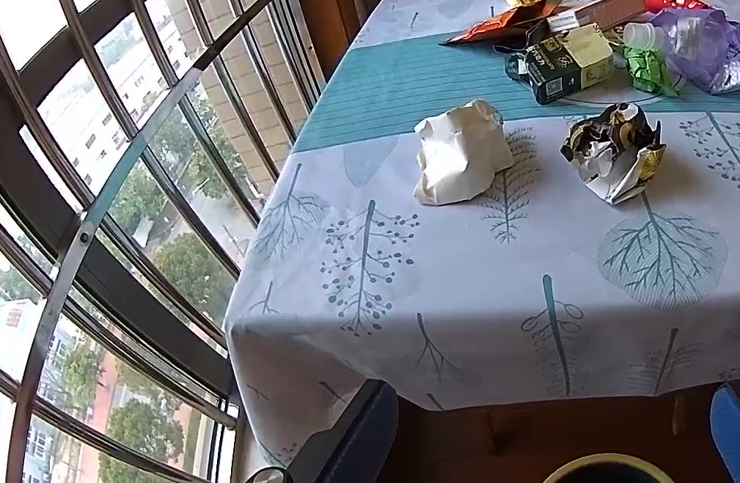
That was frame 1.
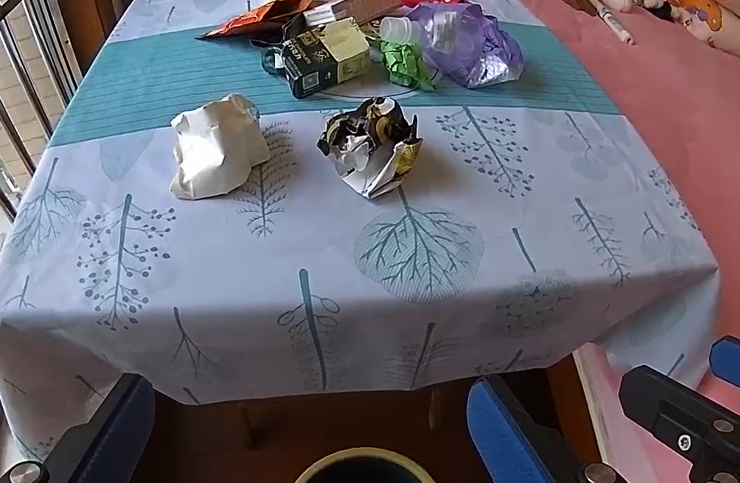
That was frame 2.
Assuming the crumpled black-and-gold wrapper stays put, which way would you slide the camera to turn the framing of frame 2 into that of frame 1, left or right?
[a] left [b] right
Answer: a
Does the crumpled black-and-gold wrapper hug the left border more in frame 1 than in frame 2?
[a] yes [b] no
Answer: b
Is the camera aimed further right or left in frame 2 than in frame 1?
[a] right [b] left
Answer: a
